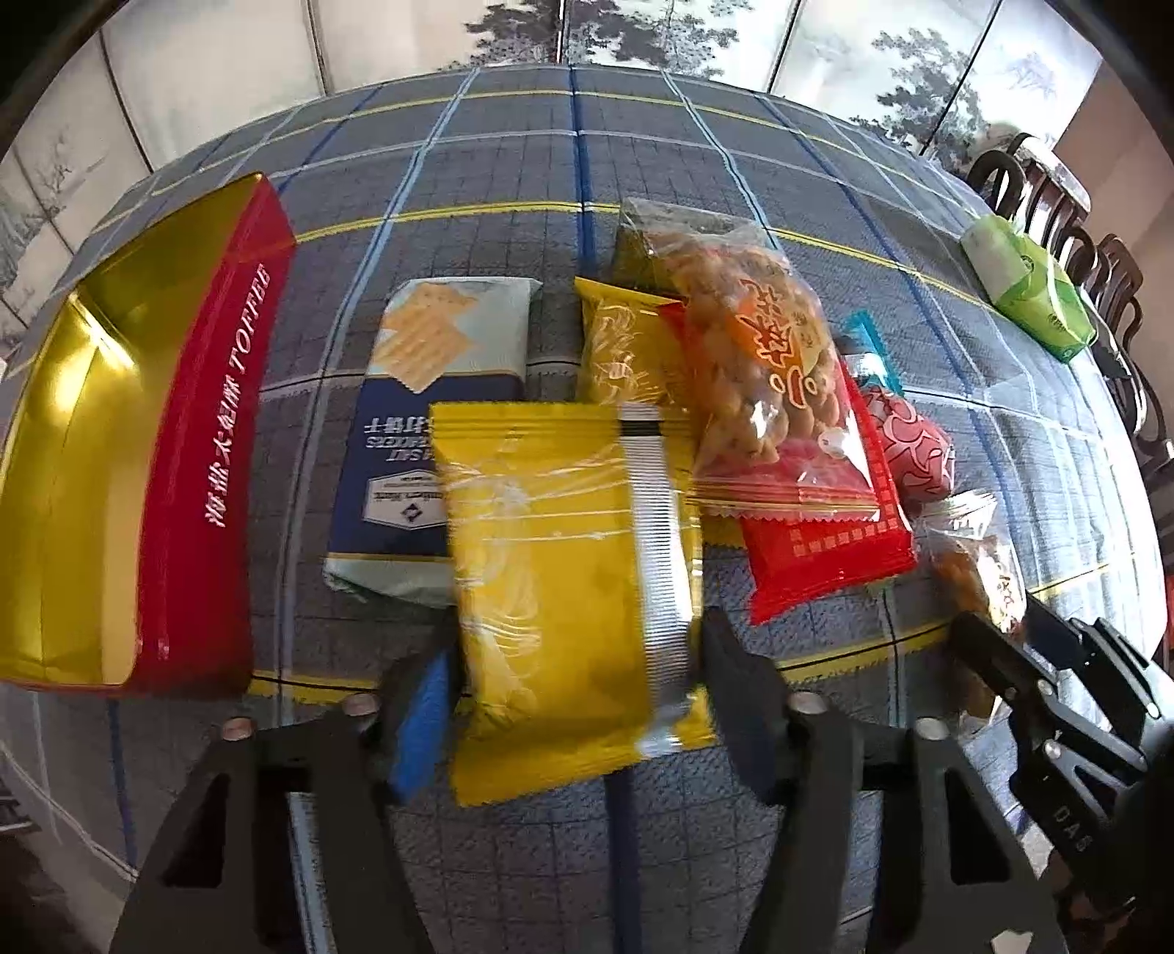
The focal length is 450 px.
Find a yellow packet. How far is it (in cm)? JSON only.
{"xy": [572, 525], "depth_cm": 10.4}
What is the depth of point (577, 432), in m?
0.109
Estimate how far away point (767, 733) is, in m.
0.069
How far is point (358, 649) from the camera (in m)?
0.116
